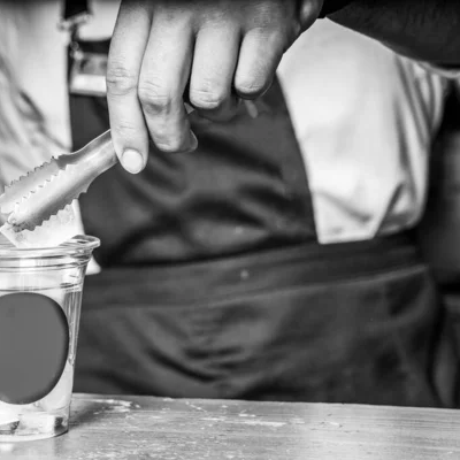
- Estimate the physical length of the ice cube near [46, 230] from the picture. Report lengths in centimetres. No need to be exact. Digits only.
= 5
- Please, the length of the metal ice tongs near [59, 188]? Report lengths in centimetres. No need to be exact. Digits only.
= 17
- What depth would a depth sensor at the camera report for the clear plastic cup? Report lengths in centimetres. No need to be exact. Digits only.
= 78
